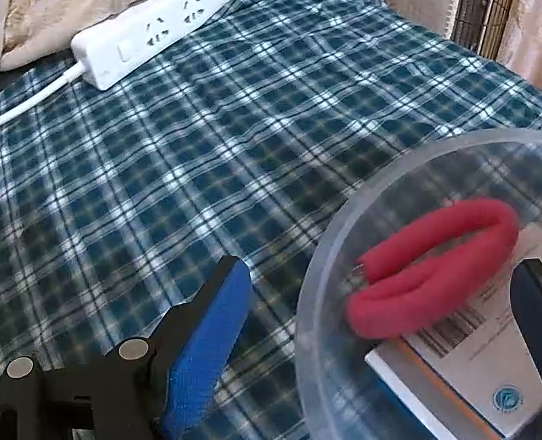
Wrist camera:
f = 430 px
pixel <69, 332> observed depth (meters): 0.203
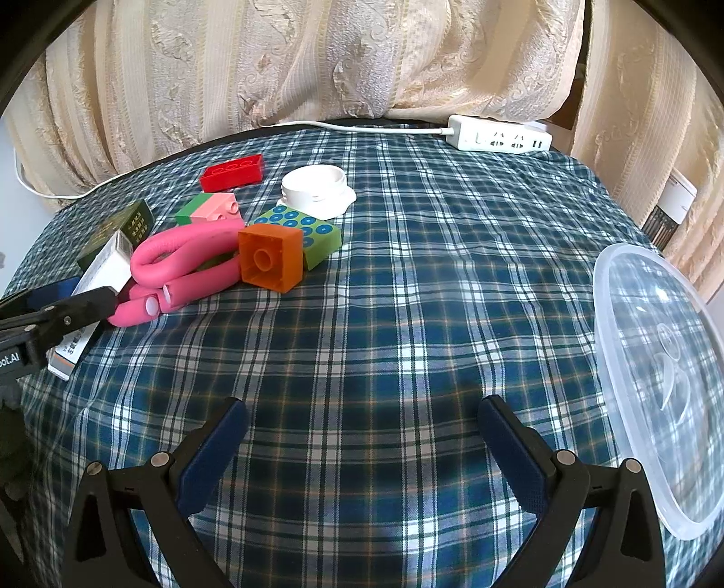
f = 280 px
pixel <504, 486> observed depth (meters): 0.091
